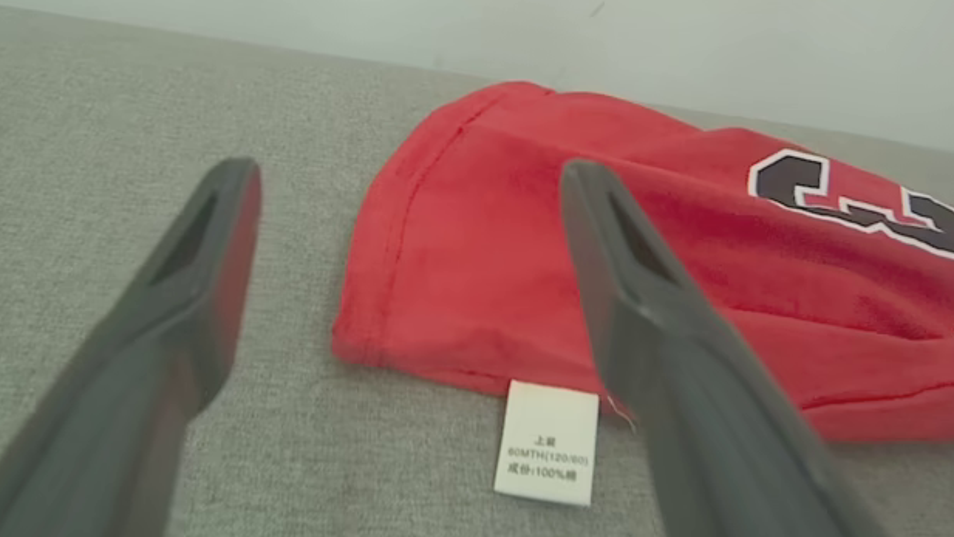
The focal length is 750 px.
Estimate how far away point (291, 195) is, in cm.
29.6
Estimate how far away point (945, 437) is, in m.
0.221
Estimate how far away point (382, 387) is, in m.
0.225
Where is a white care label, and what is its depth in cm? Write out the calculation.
Location: (549, 412)
Edge pixels: (541, 498), (559, 388)
Span in pixels = √((559 − 541)² + (498 − 388)²) = 111 px
Physical span ≈ 3.1 cm
Depth = focal length × physical span ÷ span in pixels = 750 × 3.1 ÷ 111 = 20.9 cm
